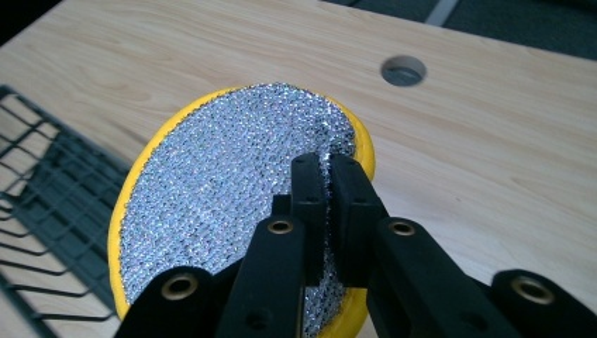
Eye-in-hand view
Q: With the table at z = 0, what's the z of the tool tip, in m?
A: I'd estimate 0.152 m.
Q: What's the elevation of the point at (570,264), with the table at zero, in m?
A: It's 0.000 m up.
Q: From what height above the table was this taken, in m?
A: It's 0.253 m up.
